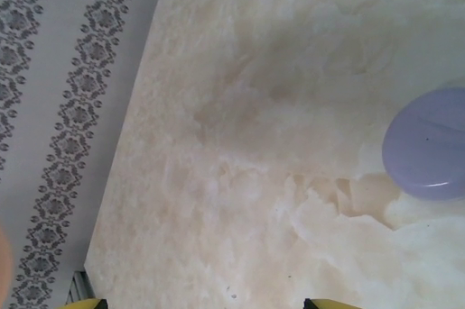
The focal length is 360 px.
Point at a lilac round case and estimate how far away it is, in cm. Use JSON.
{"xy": [438, 142], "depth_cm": 14.4}
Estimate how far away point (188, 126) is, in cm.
40.1
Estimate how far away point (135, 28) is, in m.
0.661
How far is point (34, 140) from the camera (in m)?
0.627
